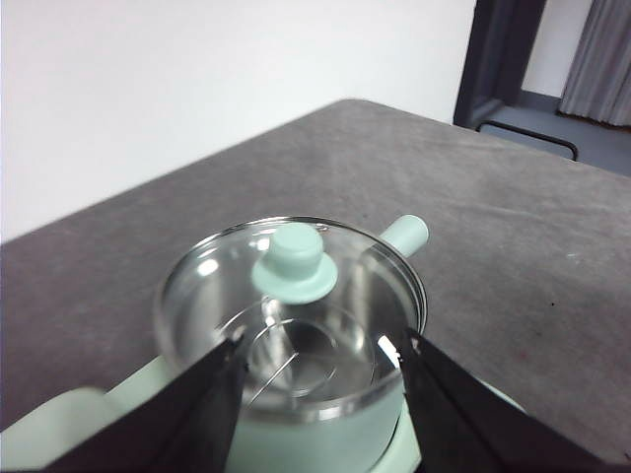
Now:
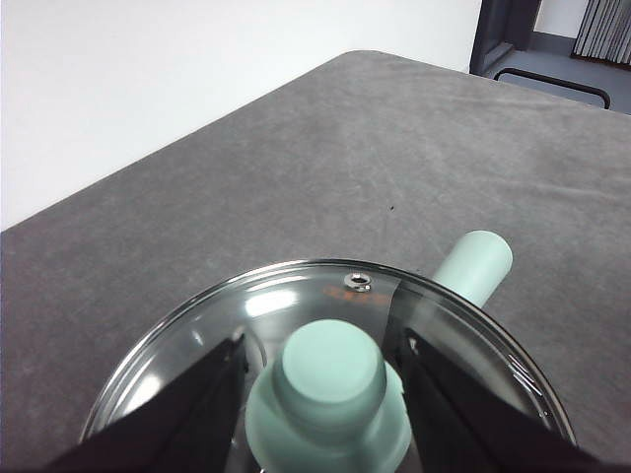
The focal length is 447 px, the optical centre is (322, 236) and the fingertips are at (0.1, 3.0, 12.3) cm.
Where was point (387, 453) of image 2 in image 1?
[321, 288]
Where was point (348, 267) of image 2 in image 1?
[316, 222]
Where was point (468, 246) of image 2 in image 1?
[400, 223]
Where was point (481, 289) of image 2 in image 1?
[403, 247]
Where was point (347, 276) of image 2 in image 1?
[315, 224]
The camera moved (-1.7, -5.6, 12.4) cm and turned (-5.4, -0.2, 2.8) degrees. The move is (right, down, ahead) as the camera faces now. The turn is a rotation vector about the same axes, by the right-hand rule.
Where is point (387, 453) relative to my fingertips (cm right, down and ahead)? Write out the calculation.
Match in image 1: (321, 288)
Lens distortion: small
Without the rotation = (321, 288) rotated by (5.4, 0.2, -2.8) degrees = (324, 246)
Disparity in y = 246 − 453 = -207 px
Pixels from centre = 246 − 236 = 10 px
Depth = (focal length × move down − pixels from centre × move ahead) ÷ disparity = (447 × (-5.6) − 10 × 12.4) ÷ (-207) = (-2503.2 − 124) ÷ (-207) = -2627.2 ÷ (-207) = 12.7 cm
Right of the camera = (x − centre x) × depth ÷ focal length = (387 − 322) × 12.7 ÷ 447 = 1.8 cm
Down from the camera = (y − centre y) × depth ÷ focal length = (453 − 236) × 12.7 ÷ 447 = 6.2 cm
From the fingertips = (right, down, depth) − fingertips = (1.8, 6.2, 12.7) − (0.1, 3.0, 12.3) = (1.7, 3.2, 0.4) cm
Between the fingers? no
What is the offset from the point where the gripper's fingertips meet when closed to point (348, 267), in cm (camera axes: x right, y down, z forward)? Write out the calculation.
Match in image 1: (316, 222)
Lens distortion: small
Without the rotation = (316, 222) rotated by (5.4, 0.2, -2.8) degrees = (316, 180)
Disparity in y = 180 − 267 = -87 px
Pixels from centre = 180 − 236 = -56 px
Depth = (focal length × move down − pixels from centre × move ahead) ÷ disparity = (447 × (-5.6) − (-56) × 12.4) ÷ (-87) = (-2503.2 − (-694.4)) ÷ (-87) = -1808.8 ÷ (-87) = 20.8 cm
Right of the camera = (x − centre x) × depth ÷ focal length = (348 − 322) × 20.8 ÷ 447 = 1.2 cm
Down from the camera = (y − centre y) × depth ÷ focal length = (267 − 236) × 20.8 ÷ 447 = 1.4 cm
From the fingertips = (right, down, depth) − fingertips = (1.2, 1.4, 20.8) − (0.1, 3.0, 12.3) = (1.1, -1.6, 8.5) cm
Between the fingers? no
